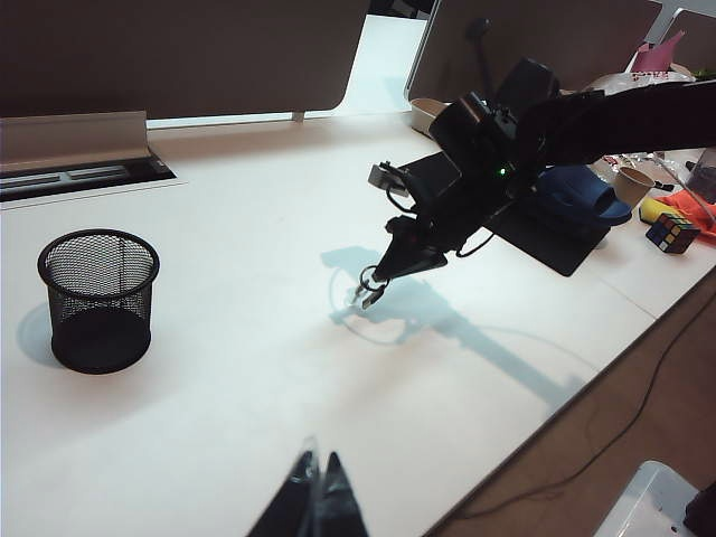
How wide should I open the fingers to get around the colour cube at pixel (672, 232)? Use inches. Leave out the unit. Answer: 3.0
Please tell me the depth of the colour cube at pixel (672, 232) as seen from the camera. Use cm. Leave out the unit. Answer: 100.6
